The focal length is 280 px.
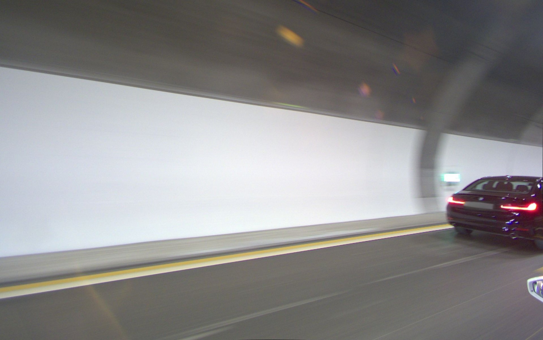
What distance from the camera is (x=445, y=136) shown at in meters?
11.1

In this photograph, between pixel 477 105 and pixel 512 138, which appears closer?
pixel 477 105

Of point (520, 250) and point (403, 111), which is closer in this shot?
point (520, 250)

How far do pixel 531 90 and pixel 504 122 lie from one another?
1551 millimetres

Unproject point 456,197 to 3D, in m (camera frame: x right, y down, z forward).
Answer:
(3.45, 0.47, 5.24)

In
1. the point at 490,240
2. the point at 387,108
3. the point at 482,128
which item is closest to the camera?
the point at 490,240

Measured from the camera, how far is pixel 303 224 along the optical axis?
7.61 m

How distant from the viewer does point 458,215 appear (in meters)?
5.19

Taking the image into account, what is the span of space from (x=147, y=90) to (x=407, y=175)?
9015 mm

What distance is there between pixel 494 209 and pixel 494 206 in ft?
0.15

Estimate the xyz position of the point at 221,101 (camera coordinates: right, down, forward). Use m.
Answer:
(-1.20, -1.56, 6.44)

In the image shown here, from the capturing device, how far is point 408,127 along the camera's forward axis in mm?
9857

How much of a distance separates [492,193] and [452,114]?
673cm

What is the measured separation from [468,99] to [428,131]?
78.2 inches

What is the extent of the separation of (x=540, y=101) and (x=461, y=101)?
19.2 ft

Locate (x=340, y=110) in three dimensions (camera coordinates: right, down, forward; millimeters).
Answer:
(1957, -1726, 8148)

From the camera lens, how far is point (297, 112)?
24.5ft

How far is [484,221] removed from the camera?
4917mm

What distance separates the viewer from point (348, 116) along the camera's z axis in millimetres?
8393

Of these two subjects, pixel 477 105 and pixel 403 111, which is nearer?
pixel 403 111

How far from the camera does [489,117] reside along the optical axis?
11939 mm

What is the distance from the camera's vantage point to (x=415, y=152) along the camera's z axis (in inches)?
412

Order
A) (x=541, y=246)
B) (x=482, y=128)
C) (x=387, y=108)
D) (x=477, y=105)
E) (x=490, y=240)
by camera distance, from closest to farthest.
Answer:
(x=490, y=240), (x=541, y=246), (x=387, y=108), (x=477, y=105), (x=482, y=128)
